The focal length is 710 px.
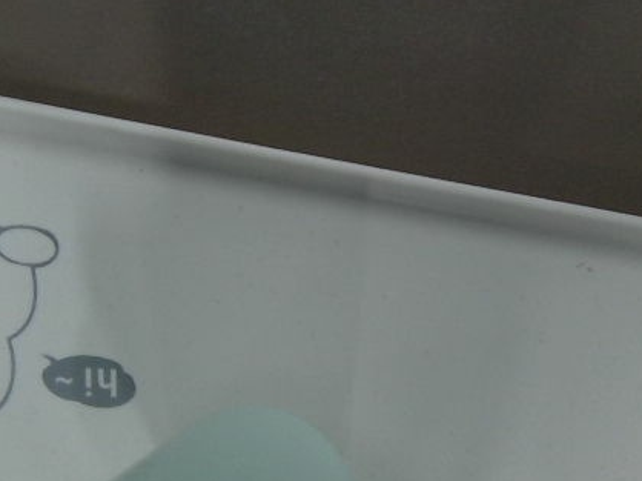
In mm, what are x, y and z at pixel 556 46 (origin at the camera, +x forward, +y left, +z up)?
(204, -66, 54)

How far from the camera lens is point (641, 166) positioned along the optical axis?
0.209 metres

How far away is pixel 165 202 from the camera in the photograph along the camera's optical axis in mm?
205

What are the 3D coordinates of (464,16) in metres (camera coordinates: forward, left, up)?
(0.202, -0.040, 0.063)

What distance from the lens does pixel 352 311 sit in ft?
0.691

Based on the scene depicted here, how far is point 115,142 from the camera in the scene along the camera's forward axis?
0.654 ft

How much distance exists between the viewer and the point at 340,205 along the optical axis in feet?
0.671

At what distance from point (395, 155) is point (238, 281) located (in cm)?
5.9

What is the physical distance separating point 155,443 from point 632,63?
17.9 cm

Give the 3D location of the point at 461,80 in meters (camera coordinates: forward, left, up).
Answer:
(0.205, -0.040, 0.045)

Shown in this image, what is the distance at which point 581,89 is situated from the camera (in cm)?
20.5

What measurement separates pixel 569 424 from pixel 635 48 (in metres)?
0.111

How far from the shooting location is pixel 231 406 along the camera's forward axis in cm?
21.5

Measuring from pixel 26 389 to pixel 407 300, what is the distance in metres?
0.120

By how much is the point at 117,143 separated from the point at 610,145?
0.463 feet

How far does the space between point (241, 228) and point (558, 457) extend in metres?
0.119

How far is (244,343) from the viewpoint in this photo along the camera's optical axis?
0.212 meters

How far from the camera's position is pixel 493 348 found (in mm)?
213
